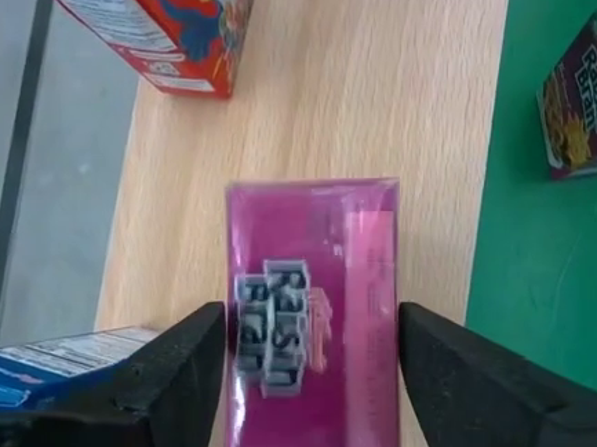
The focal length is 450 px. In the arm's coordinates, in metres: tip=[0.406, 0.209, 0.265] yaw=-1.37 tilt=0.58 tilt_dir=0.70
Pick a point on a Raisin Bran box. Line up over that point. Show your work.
Raisin Bran box: at (312, 326)
Going straight down, the gripper lands at: (312, 320)
Offset right in the image ~ 0.001 m
Offset up in the image ~ -0.001 m
Image right, in the arm's axes = (cos(yaw), sin(yaw)) = (cos(-1.37), sin(-1.37)) = (0.199, -0.980)
Image up, in the arm's axes = (-sin(yaw), cos(yaw)) = (0.980, 0.199)
Move = offset right * image right + offset up * image up = 0.001 * (0.199, -0.980) + (-0.001) * (0.980, 0.199) = (-0.001, -0.001) m
Goal = tip + move = (0.406, 0.209) + (-0.001, -0.001) = (0.405, 0.208) m
Length of the move = sqrt((-0.001)**2 + (-0.001)**2) = 0.001 m
Lined up before moving (within 0.02 m)? 0.001 < 0.02, so yes
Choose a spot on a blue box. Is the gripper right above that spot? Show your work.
Blue box: at (35, 366)
Going straight down, the gripper lands at: (312, 320)
Offset right in the image ~ -0.097 m
Offset up in the image ~ -0.015 m
Image right, in the arm's axes = (cos(yaw), sin(yaw)) = (cos(-1.37), sin(-1.37)) = (0.199, -0.980)
Image up, in the arm's axes = (-sin(yaw), cos(yaw)) = (0.980, 0.199)
Move = offset right * image right + offset up * image up = -0.097 * (0.199, -0.980) + (-0.015) * (0.980, 0.199) = (-0.034, 0.092) m
Goal = tip + move = (0.406, 0.209) + (-0.034, 0.092) = (0.372, 0.301) m
Length of the move = sqrt((-0.034)**2 + 0.092**2) = 0.098 m
Lined up (within 0.02 m)? 0.098 >= 0.02, so no
